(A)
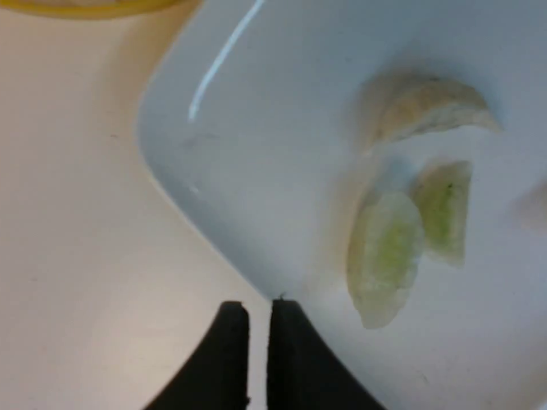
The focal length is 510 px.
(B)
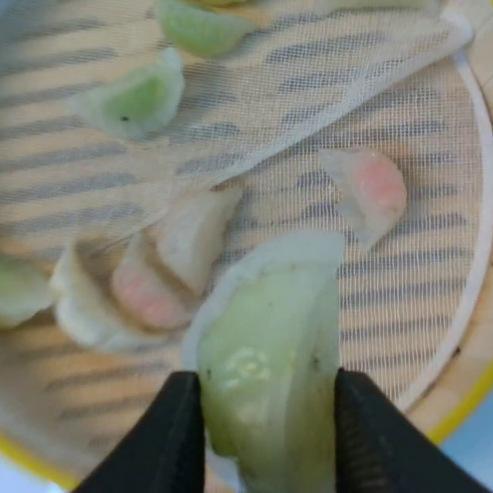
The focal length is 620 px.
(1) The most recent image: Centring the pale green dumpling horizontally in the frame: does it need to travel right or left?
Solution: right
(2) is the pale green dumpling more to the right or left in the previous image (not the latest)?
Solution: right
